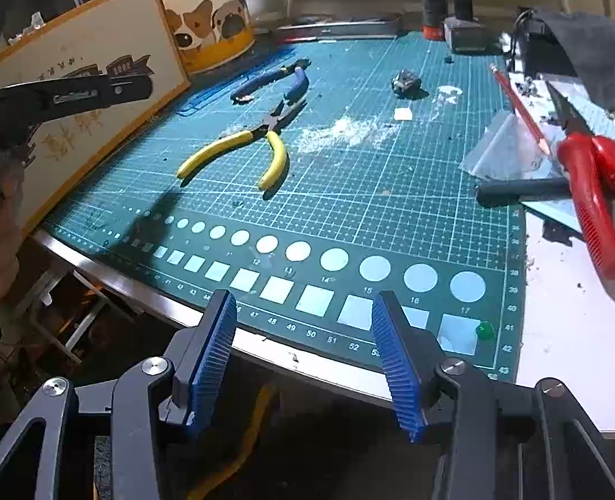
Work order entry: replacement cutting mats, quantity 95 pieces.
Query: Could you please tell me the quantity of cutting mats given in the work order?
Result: 95 pieces
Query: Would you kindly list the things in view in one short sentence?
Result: There are pliers, a green cutting mat, a tub with dog faces on it, a red-handled tool, a small clear plastic bag and the gripper's jaws.
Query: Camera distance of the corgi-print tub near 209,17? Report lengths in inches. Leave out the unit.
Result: 14.2
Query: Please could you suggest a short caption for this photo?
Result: Hand tools on a workbench
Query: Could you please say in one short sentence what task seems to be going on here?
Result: A gripper is held over a cluttered workbench, perhaps to pick up or tidy the tools.
